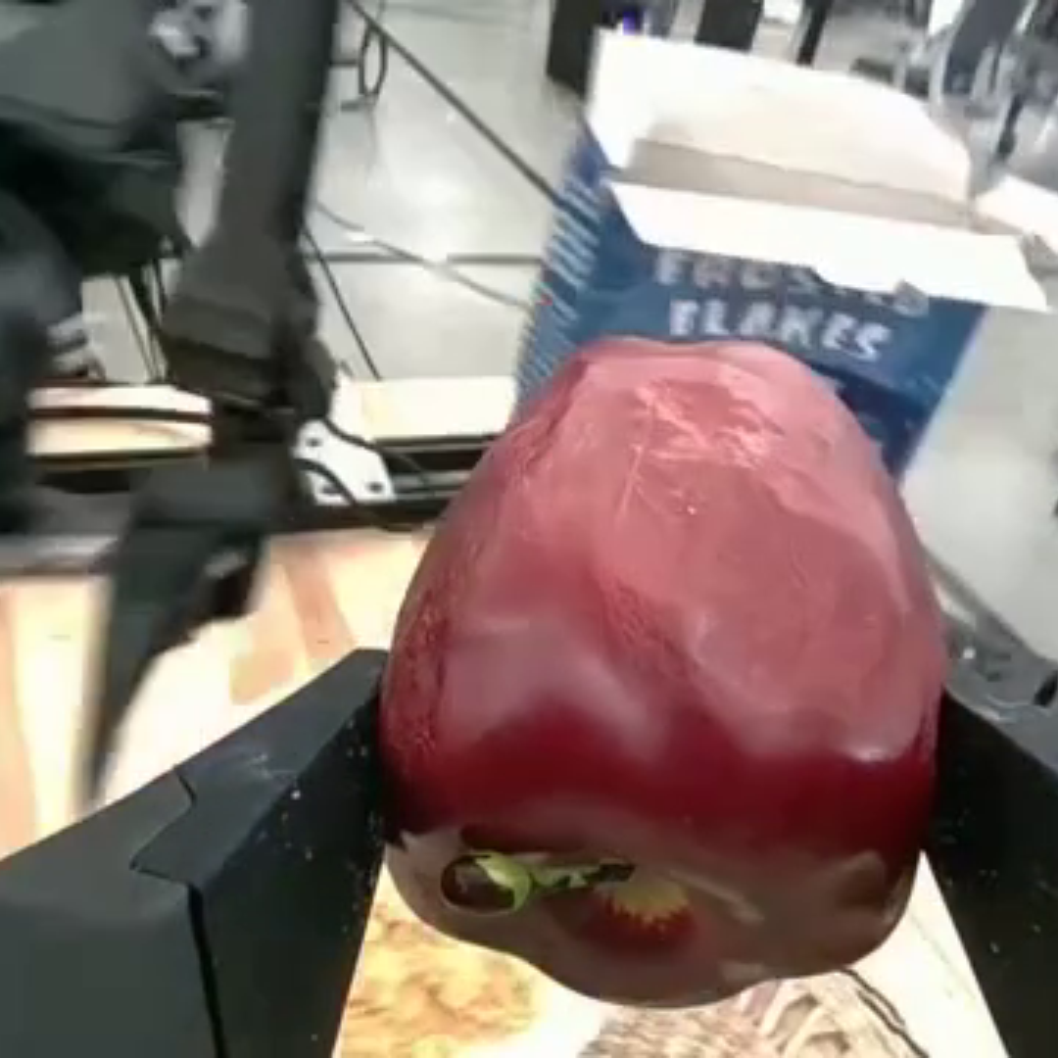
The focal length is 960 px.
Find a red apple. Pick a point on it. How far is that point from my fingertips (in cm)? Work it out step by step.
Where the fingertips would meet: pixel (657, 696), depth ≈ 10.9 cm
Red apple: pixel (665, 677), depth ≈ 8.3 cm
Forward = object depth - fingertip depth = 8.3 - 10.9 = -2.6 cm
Right of the fingertips ≈ -0.2 cm
Down from the fingertips ≈ -0.6 cm
Total distance = √(forward² + right² + down²) = √((-2.6)² + (-0.2)² + (-0.6)²) = 2.7 cm
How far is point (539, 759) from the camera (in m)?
0.08
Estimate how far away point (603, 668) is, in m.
0.08
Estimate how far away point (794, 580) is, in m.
0.09
